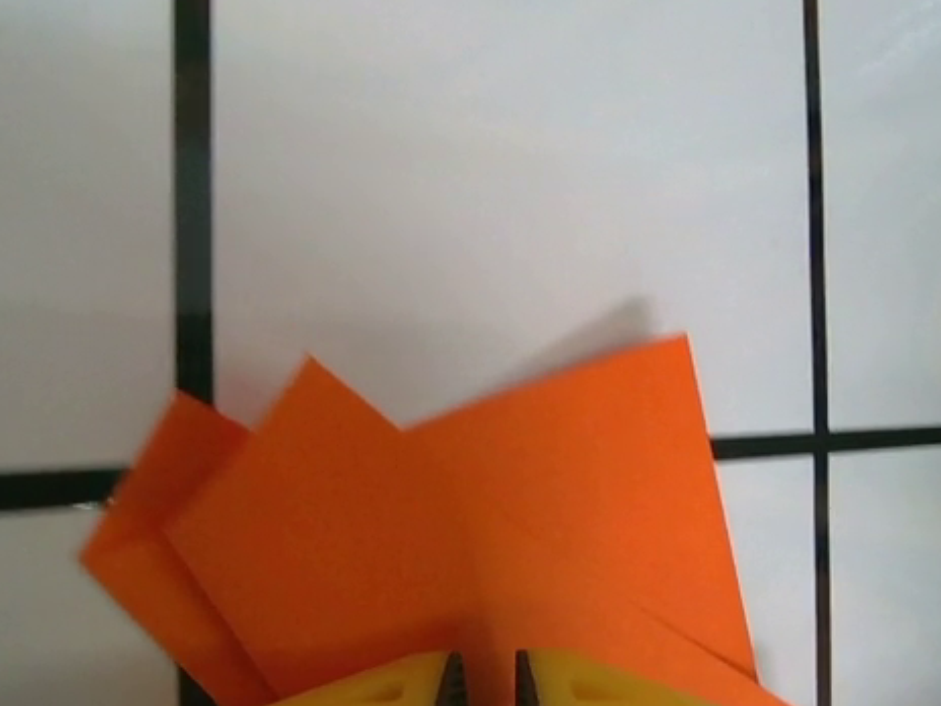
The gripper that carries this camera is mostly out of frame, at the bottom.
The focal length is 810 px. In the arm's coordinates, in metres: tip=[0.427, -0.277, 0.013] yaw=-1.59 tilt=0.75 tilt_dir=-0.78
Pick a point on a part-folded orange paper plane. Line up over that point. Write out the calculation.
Part-folded orange paper plane: pixel (323, 544)
Spot straight below the gripper: (483, 682)
Error right in the picture ≈ -0.019 m
Error up in the picture ≈ 0.018 m
Picture right, in the arm's axes = (cos(yaw), sin(yaw)) = (cos(-1.59), sin(-1.59)) = (-0.019, -1.000)
Picture up, in the arm's axes = (-sin(yaw), cos(yaw)) = (1.000, -0.019)
Move = error right × picture right + error up × picture up = -0.019 × (-0.019, -1.000) + 0.018 × (1.000, -0.019) = (0.018, 0.019) m
Target = tip + move = (0.427, -0.277) + (0.018, 0.019) = (0.445, -0.258) m
Length of the move = √(0.018² + 0.019²) = 0.026 m
Lined up already (within 0.02 m)? 0.026 ≥ 0.02, so no
